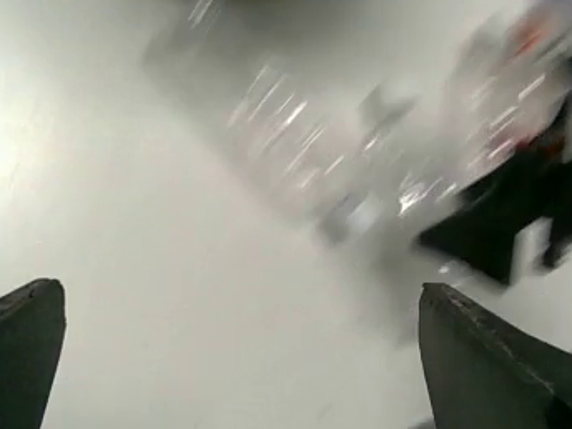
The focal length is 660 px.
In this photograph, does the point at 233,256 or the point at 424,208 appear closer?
the point at 233,256

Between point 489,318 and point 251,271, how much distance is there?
0.365m

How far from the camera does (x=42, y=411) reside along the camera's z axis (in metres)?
0.134

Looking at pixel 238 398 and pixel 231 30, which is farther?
pixel 231 30

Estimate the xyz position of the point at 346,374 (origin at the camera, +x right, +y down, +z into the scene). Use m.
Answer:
(0.048, 0.127, 0.518)

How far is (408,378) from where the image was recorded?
1.819 ft

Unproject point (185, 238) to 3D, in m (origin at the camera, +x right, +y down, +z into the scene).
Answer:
(-0.070, 0.017, 0.451)

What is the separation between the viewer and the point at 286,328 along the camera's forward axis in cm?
49.0

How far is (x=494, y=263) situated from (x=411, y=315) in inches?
5.37

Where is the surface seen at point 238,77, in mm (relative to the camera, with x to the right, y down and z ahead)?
(-36, -103, 493)

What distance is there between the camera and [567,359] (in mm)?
98

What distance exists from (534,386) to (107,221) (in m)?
0.366

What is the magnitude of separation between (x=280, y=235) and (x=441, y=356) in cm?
36.8

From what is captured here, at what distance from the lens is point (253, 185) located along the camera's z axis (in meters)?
0.488

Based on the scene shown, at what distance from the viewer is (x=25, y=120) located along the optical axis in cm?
39.9

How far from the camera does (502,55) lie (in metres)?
0.660

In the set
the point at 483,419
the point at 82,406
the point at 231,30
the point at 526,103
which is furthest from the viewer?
the point at 526,103

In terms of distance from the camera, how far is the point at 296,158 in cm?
51.4

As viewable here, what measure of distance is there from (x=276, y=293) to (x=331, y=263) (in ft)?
0.190

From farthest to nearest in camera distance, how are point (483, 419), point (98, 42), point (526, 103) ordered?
point (526, 103), point (98, 42), point (483, 419)

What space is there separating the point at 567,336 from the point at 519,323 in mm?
81

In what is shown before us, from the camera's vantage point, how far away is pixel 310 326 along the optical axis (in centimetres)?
50.3

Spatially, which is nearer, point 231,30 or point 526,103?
point 231,30
